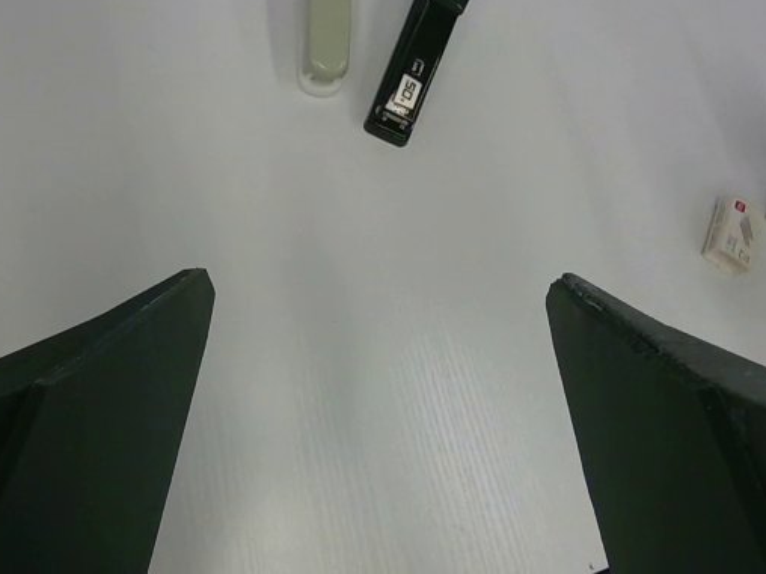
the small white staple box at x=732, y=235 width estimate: 0.035 m.
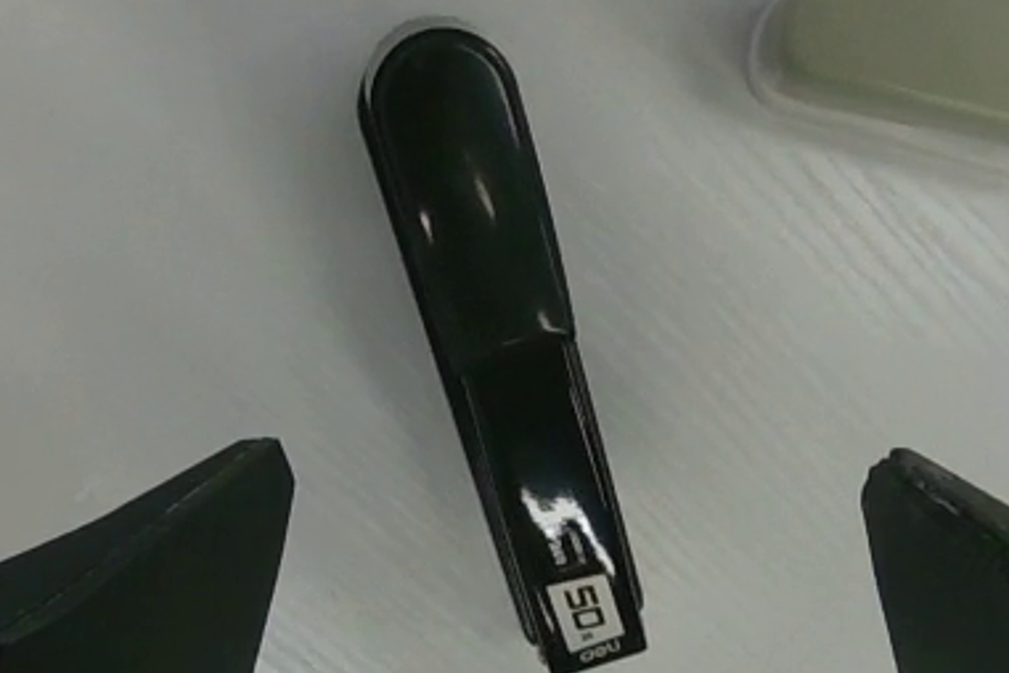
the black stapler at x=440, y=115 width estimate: 0.028 m.
